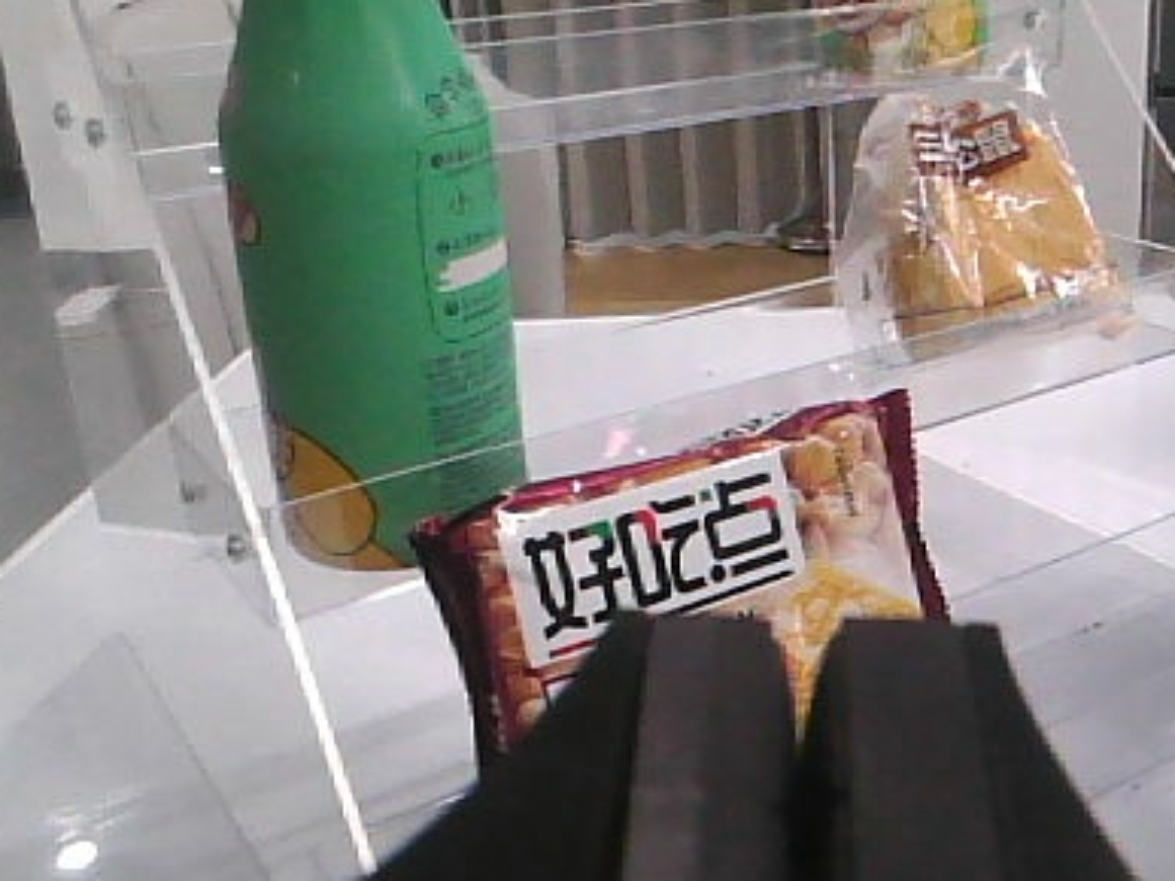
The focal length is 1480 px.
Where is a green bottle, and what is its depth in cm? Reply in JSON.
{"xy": [362, 180], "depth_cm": 35.3}
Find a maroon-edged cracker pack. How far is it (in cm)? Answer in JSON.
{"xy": [699, 557], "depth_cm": 37.4}
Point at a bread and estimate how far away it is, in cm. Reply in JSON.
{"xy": [973, 211], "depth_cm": 50.6}
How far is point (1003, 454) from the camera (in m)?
0.71
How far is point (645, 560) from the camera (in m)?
0.37
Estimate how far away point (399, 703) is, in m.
0.52
